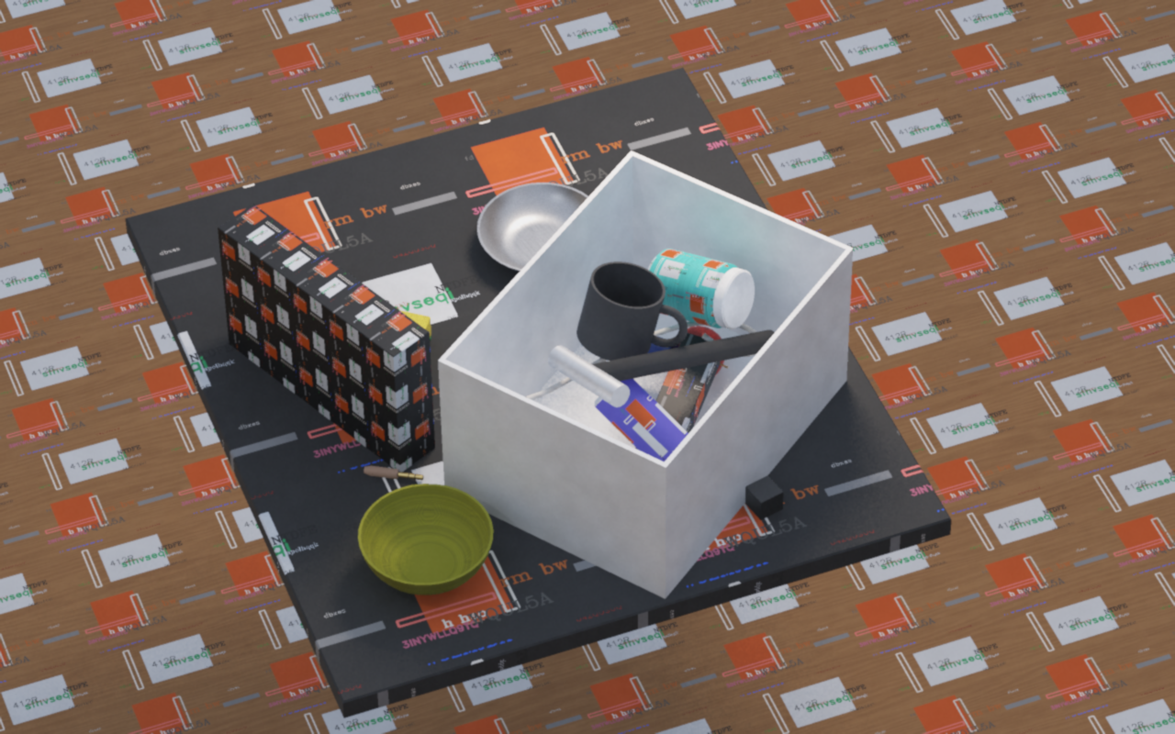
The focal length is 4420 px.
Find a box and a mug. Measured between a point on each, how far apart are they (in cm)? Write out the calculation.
Box: at (328, 338), depth ~ 505.0 cm
Mug: at (624, 312), depth ~ 496.7 cm
Gap in the image plane ~ 34.0 cm
Depth gap = 505.0 - 496.7 = 8.3 cm
Distance = sqrt(gap in the image plane**2 + depth gap**2) = sqrt(34.0**2 + 8.3**2) = 35.0 cm
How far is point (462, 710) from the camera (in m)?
5.98
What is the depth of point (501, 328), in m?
5.02
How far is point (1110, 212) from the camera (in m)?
6.62
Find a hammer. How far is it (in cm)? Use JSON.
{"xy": [650, 363], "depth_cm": 496.3}
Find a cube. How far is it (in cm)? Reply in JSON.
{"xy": [764, 497], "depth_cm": 502.8}
